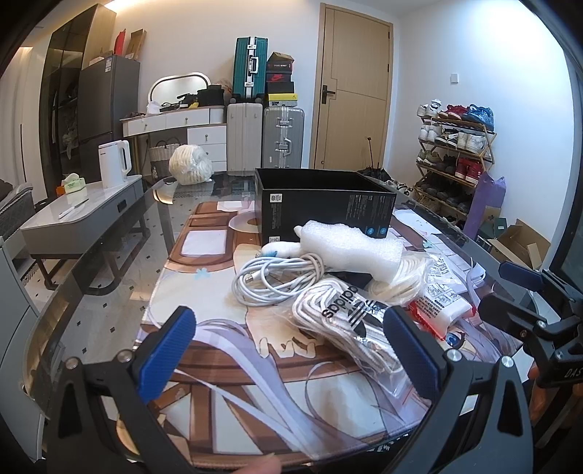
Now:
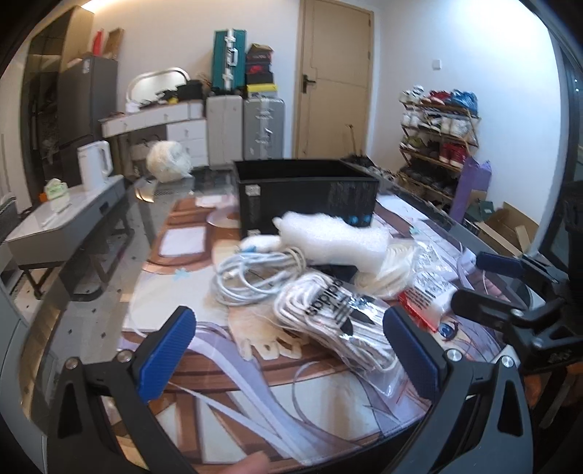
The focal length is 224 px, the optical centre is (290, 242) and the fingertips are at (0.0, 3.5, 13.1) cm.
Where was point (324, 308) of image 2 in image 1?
[339, 311]
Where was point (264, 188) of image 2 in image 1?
[286, 196]
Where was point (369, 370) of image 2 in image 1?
[379, 372]
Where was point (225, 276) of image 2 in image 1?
[247, 278]
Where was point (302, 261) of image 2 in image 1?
[321, 267]
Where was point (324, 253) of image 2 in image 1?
[341, 261]
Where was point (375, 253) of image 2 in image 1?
[389, 263]
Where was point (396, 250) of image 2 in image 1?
[409, 261]
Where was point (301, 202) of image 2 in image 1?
[320, 211]
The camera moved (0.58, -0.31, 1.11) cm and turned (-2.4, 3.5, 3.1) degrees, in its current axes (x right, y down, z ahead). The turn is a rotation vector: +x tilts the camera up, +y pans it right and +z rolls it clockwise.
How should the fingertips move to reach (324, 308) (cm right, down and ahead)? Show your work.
In image 1: (339, 311)
Lens distortion: too large to triangulate
Depth ≈ 14.5 cm
Right of the camera ≈ 2.3 cm
Down from the camera ≈ 4.4 cm
From the fingertips = (right, down, depth) - fingertips = (2.3, 4.4, 14.5) - (0.0, 3.5, 13.1) = (2.3, 0.9, 1.4) cm
Between the fingers? maybe
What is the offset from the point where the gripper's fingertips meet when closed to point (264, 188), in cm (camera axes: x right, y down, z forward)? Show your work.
In image 1: (286, 196)
Lens distortion: small
Corrected for the turn = (286, 196) rotated by (2.4, -3.5, -3.1) degrees = (269, 187)
Shift in x = 269 - 264 = 5 px, too small to triangulate
Depth ≈ 21.9 cm
Right of the camera = (x - centre x) × depth / focal length = (264 - 290) × 21.9 / 224 = -2.5 cm
Down from the camera = (y - centre y) × depth / focal length = (188 - 242) × 21.9 / 224 = -5.3 cm
From the fingertips = (right, down, depth) - fingertips = (-2.5, -5.3, 21.9) - (0.0, 3.5, 13.1) = (-2.5, -8.8, 8.8) cm
Between the fingers? no
